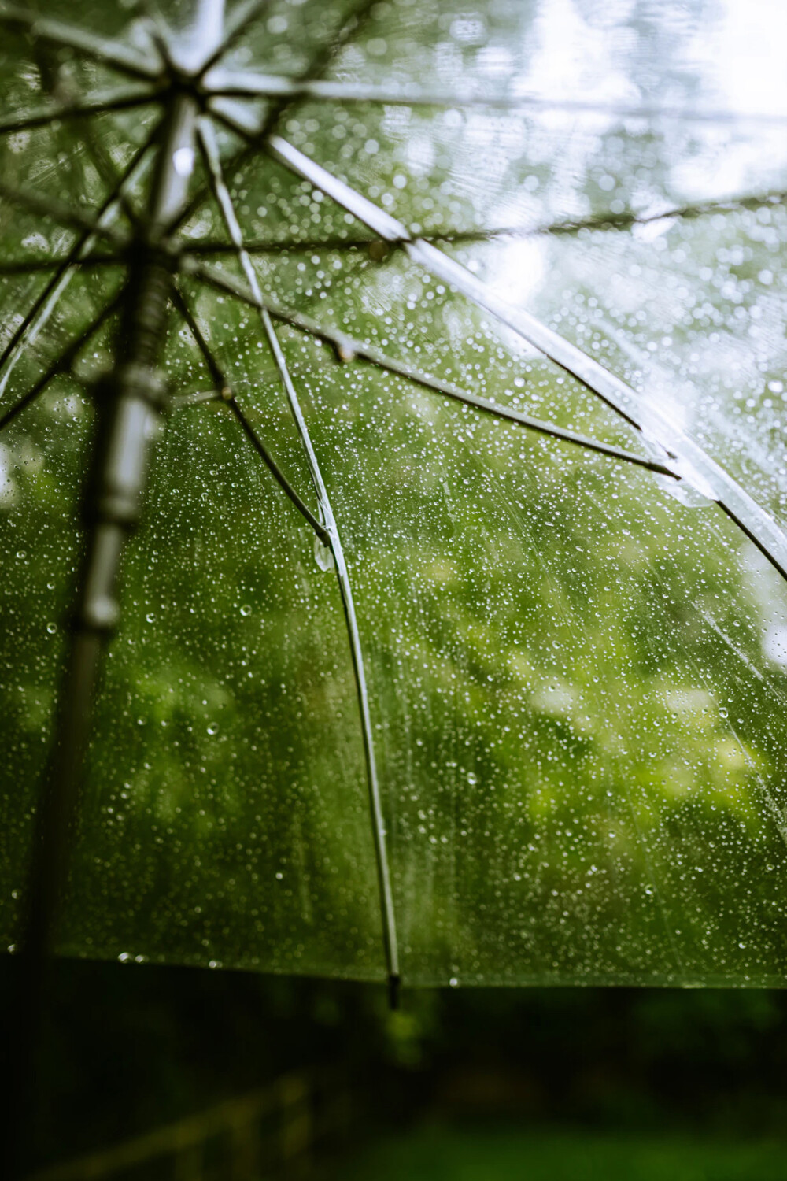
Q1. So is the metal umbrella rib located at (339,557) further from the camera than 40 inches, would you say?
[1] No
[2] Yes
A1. [1] No

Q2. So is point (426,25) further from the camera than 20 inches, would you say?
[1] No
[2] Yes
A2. [1] No

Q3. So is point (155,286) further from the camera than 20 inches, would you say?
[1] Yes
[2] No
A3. [2] No

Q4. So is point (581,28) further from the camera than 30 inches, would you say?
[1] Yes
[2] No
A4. [2] No

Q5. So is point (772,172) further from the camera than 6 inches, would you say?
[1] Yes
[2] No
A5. [1] Yes

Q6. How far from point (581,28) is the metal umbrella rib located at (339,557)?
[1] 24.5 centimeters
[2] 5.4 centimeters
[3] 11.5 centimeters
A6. [1] 24.5 centimeters

